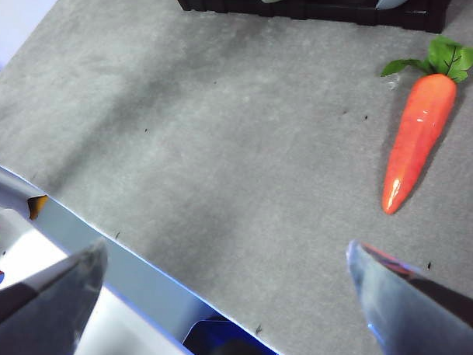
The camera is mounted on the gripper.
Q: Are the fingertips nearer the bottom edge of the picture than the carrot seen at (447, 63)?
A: Yes
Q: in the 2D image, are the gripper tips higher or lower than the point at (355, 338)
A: Higher
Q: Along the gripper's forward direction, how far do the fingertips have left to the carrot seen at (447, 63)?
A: Roughly 24.9cm
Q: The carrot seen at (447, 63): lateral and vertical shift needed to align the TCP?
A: Right 21.4cm, up 5.7cm
